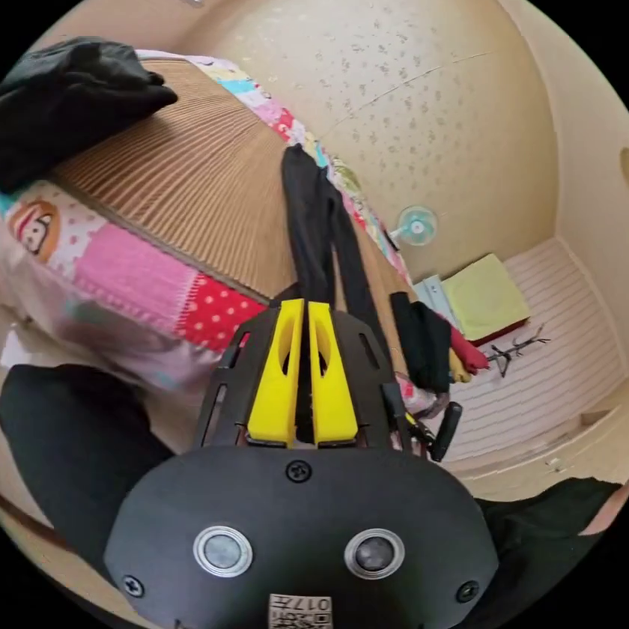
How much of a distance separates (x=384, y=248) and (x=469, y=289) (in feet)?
5.08

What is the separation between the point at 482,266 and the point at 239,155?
2.68m

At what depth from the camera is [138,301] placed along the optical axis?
152mm

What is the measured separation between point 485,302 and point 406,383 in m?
2.06

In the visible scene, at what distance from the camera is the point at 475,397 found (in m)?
1.85

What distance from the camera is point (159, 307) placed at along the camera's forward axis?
16.7 centimetres

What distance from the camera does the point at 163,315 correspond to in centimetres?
16.9

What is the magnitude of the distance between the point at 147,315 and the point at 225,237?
0.468ft

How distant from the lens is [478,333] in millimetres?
1838

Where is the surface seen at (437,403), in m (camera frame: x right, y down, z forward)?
(0.609, 0.444, 0.886)

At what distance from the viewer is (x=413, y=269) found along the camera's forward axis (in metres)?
2.21

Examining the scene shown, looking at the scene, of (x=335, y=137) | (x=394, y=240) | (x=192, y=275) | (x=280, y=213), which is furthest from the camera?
(x=394, y=240)

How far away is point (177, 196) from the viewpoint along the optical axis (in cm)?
20.9

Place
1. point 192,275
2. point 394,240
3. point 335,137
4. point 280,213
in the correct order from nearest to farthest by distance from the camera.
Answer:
1. point 192,275
2. point 280,213
3. point 335,137
4. point 394,240

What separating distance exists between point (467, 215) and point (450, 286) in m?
0.88

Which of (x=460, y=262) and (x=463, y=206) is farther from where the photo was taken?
(x=460, y=262)

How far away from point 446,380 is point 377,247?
2.468 feet

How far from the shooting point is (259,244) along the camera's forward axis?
304 millimetres

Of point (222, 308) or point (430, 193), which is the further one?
point (430, 193)

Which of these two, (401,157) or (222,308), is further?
(401,157)

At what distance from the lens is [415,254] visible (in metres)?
2.03

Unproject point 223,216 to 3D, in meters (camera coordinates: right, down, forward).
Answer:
(-0.129, -0.139, 0.263)

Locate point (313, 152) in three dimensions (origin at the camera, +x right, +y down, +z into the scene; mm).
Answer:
(-2, -896, 959)
